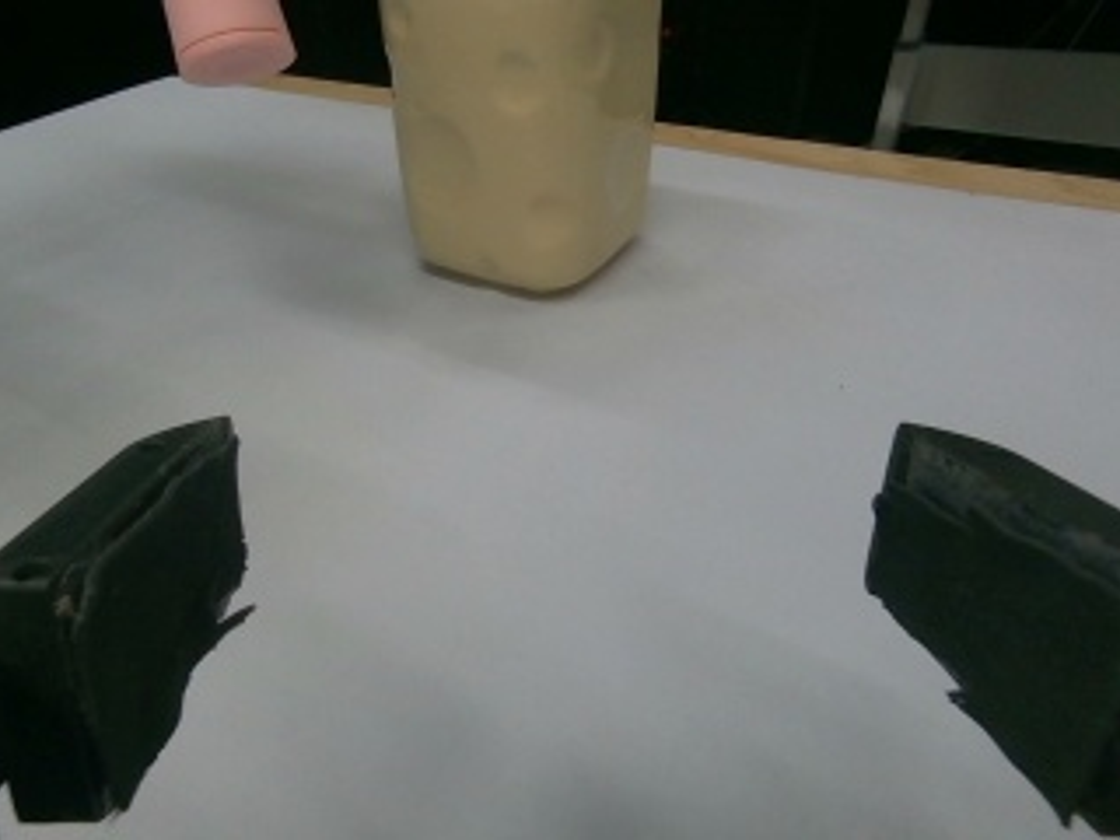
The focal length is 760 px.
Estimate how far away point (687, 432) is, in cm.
23.1
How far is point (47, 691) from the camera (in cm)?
6.1
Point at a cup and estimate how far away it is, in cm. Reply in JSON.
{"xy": [519, 141], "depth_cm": 25.7}
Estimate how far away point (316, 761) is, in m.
0.16
